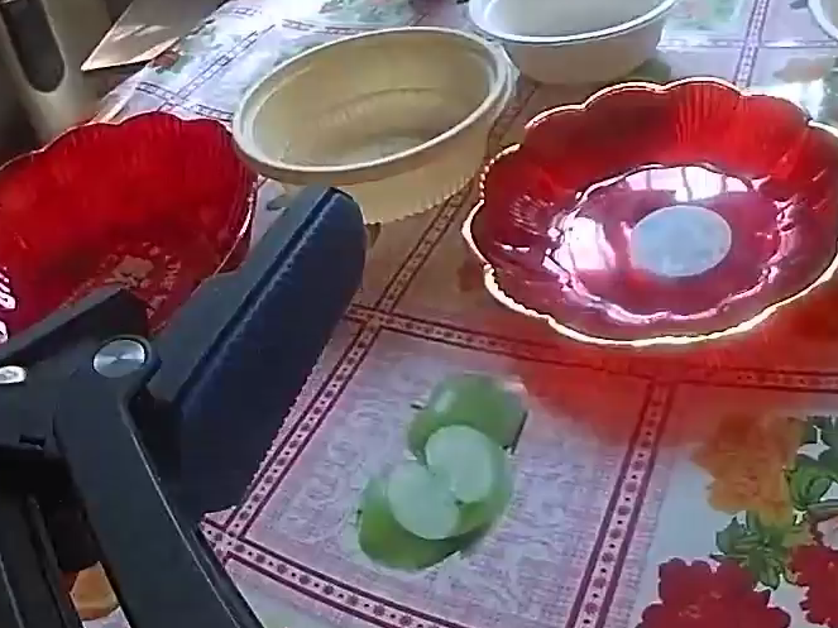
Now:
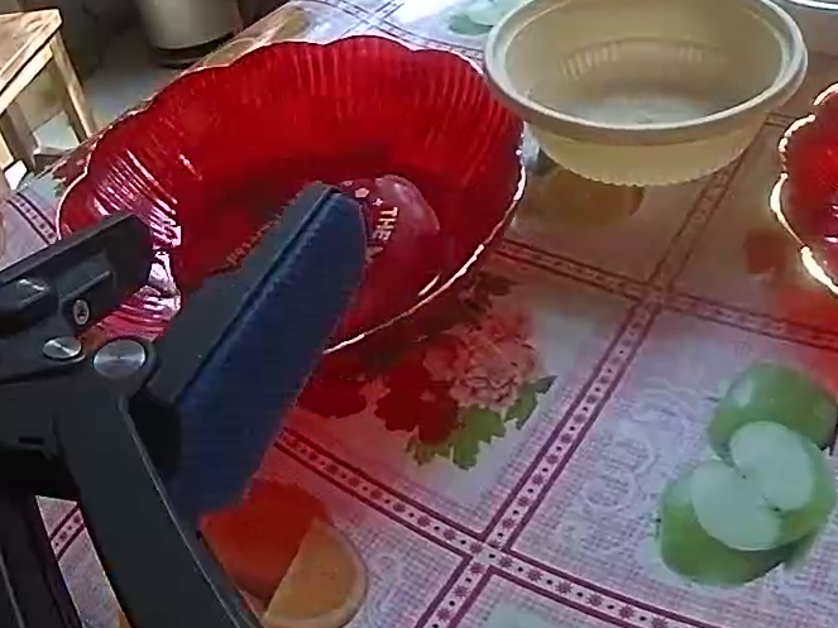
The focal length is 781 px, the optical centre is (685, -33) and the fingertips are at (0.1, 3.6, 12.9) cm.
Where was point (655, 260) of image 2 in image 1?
[382, 288]
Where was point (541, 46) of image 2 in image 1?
[293, 106]
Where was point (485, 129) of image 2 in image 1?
[239, 185]
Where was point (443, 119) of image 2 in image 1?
[212, 179]
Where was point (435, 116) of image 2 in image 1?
[206, 178]
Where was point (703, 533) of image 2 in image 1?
[394, 523]
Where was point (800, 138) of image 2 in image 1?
[501, 166]
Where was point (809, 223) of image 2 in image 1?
[502, 243]
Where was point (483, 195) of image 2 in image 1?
[236, 243]
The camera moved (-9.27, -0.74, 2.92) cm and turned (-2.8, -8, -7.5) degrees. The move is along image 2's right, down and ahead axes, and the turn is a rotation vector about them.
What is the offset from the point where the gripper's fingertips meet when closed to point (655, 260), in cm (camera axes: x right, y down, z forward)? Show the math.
Same point in image 1: (382, 288)
Lens distortion: too large to triangulate
Depth by eye ≈ 29.5 cm
Right of the camera ≈ -1.2 cm
Down from the camera ≈ 11.7 cm
Offset = (right, down, depth) - fingertips = (-1.2, 11.7, 29.5) - (0.1, 3.6, 12.9) = (-1.3, 8.1, 16.6) cm
Would closing now pinch that exact spot? no
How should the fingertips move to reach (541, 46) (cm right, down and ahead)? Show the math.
Same point in image 1: (293, 106)
Lens distortion: too large to triangulate
Depth by eye ≈ 38.4 cm
Right of the camera = (x - centre x) × depth / focal length = (541 - 685) × 38.4 / 781 = -7.1 cm
Down from the camera = (y - centre y) × depth / focal length = (46 - (-33)) × 38.4 / 781 = 3.9 cm
Offset = (right, down, depth) - fingertips = (-7.1, 3.9, 38.4) - (0.1, 3.6, 12.9) = (-7.2, 0.3, 25.5) cm
Would closing now pinch that exact spot? no
